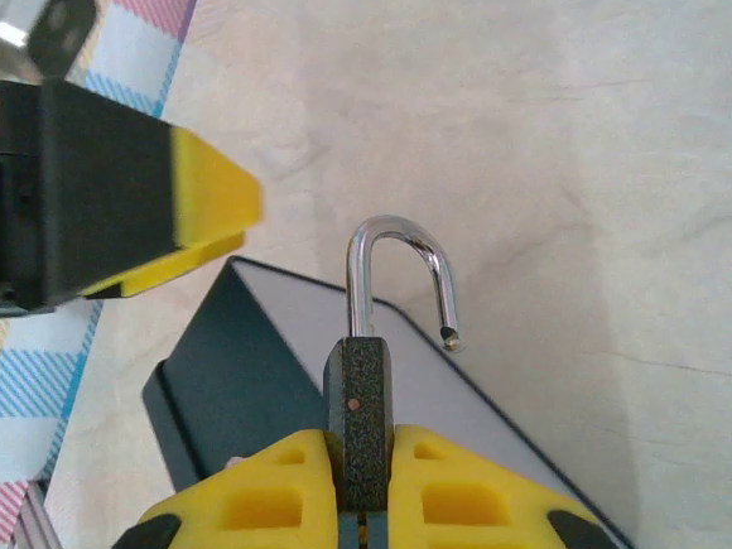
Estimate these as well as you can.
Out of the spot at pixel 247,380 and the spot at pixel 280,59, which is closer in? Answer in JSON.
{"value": "spot at pixel 247,380"}
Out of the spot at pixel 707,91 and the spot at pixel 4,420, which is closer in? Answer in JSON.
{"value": "spot at pixel 707,91"}
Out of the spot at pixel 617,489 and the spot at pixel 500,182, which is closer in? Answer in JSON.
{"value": "spot at pixel 617,489"}
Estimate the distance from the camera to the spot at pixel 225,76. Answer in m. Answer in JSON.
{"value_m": 0.500}
